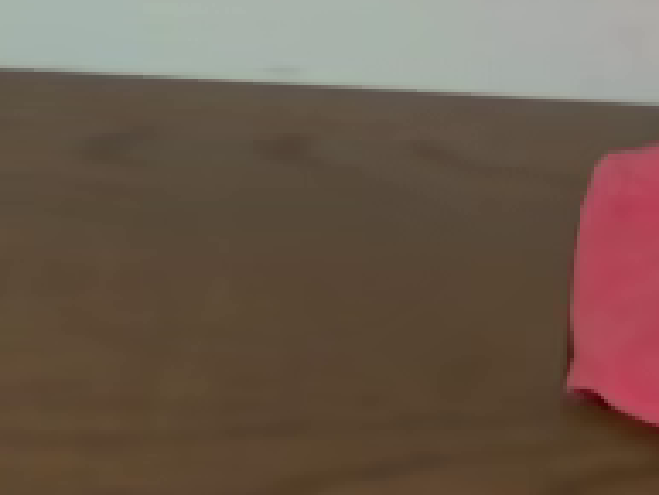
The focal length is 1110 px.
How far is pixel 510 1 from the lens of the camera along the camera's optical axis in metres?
0.606

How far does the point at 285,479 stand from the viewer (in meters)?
0.354

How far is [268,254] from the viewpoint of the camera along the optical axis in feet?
1.527

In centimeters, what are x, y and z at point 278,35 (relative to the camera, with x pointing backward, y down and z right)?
(-59.5, -11.3, -2.9)

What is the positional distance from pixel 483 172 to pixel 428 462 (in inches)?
8.65

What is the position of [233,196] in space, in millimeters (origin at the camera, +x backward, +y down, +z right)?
(-504, -23, -45)

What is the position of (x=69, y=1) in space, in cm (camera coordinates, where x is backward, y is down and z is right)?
(-56.4, -12.9, -13.6)

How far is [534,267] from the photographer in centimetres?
49.0

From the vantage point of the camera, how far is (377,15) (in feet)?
1.959

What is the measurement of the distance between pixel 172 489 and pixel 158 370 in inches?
2.31

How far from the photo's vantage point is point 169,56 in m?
0.591

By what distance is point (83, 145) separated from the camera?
0.526 m

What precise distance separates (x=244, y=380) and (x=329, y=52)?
0.262 metres

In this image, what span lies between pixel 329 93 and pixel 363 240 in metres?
0.153

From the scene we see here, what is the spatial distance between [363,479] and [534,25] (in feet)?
1.093

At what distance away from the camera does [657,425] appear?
408 millimetres

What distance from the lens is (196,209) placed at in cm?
49.0
